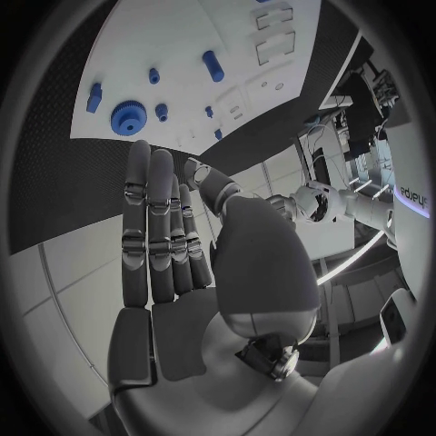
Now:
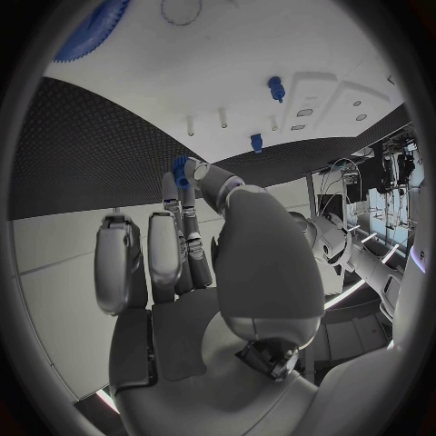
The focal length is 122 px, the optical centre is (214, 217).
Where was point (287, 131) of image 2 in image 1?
[235, 120]
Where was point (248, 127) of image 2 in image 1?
[209, 129]
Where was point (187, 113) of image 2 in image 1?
[175, 137]
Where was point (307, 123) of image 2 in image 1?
[244, 111]
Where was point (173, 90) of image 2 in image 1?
[166, 131]
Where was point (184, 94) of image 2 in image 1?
[171, 131]
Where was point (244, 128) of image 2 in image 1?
[208, 130]
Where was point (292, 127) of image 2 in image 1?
[236, 117]
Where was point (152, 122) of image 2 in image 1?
[160, 145]
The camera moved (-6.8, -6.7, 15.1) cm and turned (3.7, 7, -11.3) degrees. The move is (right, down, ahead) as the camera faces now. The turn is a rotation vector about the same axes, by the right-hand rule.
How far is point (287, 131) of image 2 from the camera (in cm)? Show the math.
Match in image 1: (235, 120)
Lens distortion: too large to triangulate
Depth by eye ≈ 17.7 cm
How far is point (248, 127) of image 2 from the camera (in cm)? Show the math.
Match in image 1: (209, 129)
Lens distortion: too large to triangulate
Depth by eye ≈ 17.2 cm
